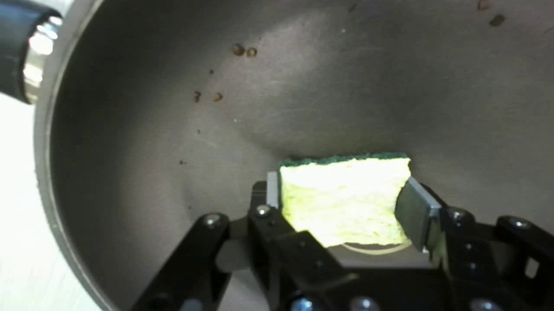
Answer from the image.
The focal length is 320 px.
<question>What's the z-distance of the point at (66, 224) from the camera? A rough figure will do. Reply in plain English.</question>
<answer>From where the picture was taken, the point at (66, 224) is about 15cm away.</answer>
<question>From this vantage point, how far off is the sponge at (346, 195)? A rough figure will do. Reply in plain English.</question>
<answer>The camera's distance to the sponge at (346, 195) comes out to 16cm.</answer>
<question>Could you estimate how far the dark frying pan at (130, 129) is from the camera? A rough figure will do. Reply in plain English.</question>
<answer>The estimated depth of the dark frying pan at (130, 129) from the camera is 16cm.</answer>
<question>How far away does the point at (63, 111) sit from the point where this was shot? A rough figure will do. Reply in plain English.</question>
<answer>The camera's distance to the point at (63, 111) comes out to 13cm.</answer>
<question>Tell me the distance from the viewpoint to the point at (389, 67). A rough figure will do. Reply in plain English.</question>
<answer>The point at (389, 67) sits 14cm from the camera.</answer>
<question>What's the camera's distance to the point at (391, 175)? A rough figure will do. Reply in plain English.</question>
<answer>In this image, the depth of the point at (391, 175) is roughly 15cm.</answer>
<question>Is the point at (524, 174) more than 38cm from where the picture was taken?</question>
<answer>no</answer>
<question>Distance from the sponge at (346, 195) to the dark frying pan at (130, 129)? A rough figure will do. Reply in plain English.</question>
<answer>In the real scene, the dark frying pan at (130, 129) and the sponge at (346, 195) are separated by 11cm, point to point.</answer>
